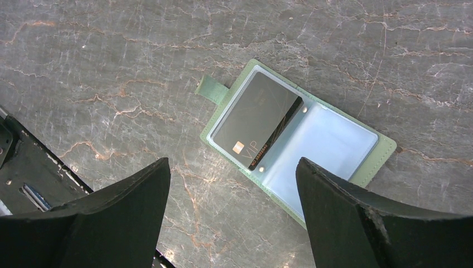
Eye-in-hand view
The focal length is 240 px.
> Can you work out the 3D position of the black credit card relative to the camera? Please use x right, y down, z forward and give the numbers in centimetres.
(1.2, -0.1, 24.1)
